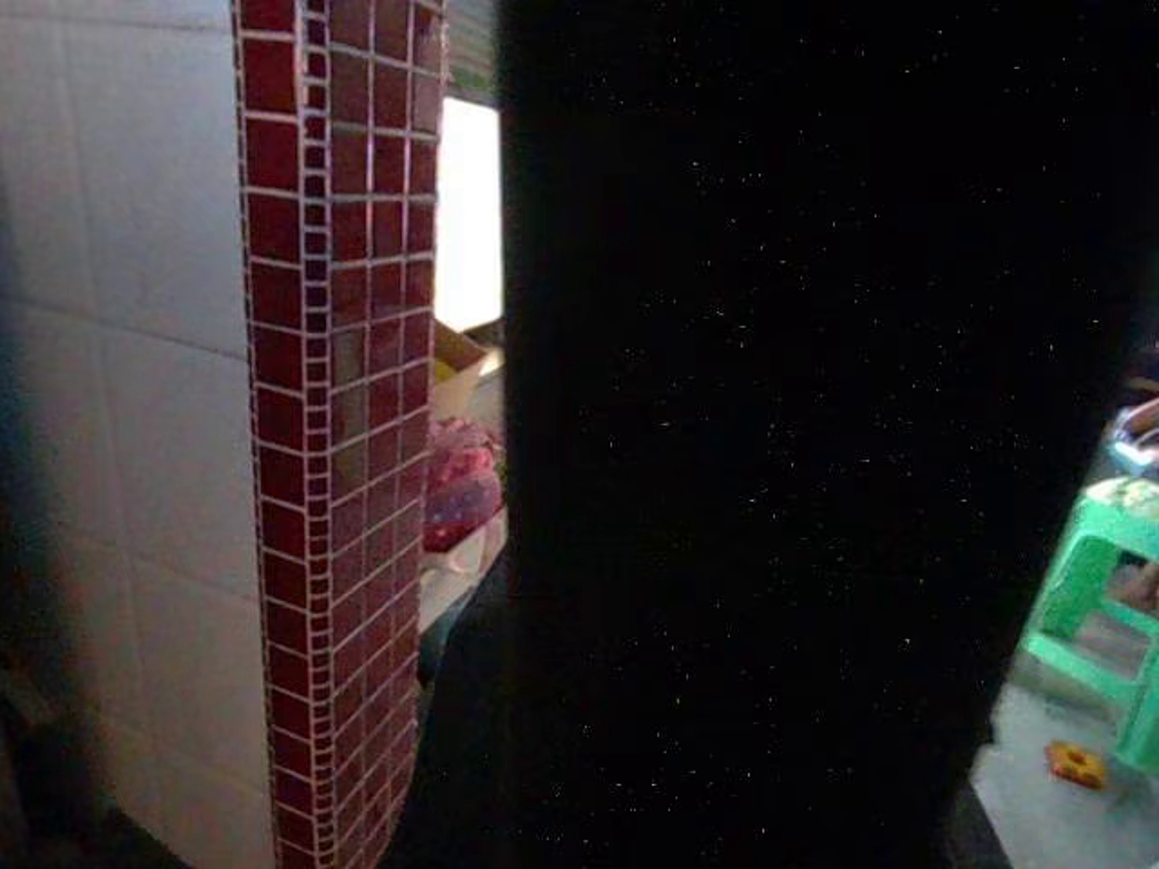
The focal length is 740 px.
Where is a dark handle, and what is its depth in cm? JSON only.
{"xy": [799, 437], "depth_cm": 5.3}
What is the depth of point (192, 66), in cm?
52.0
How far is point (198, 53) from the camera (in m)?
0.514
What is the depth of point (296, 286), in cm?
51.5
